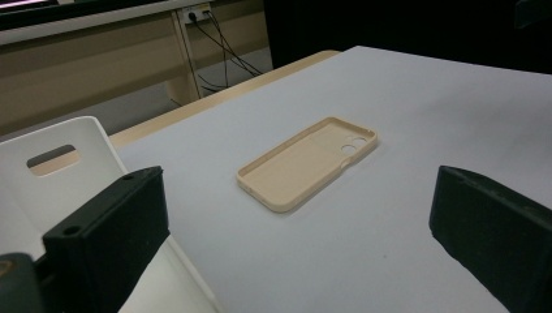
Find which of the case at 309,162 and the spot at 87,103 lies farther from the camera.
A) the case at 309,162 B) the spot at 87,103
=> B)
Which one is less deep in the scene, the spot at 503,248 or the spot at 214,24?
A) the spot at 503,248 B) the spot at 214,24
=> A)
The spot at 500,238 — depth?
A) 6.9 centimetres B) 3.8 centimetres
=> A)
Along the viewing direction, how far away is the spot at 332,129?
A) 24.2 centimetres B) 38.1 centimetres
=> B)
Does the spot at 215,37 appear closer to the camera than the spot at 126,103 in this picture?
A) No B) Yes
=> B)
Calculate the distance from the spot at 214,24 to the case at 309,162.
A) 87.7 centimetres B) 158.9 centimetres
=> B)
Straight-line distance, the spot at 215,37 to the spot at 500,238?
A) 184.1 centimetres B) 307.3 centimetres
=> A)
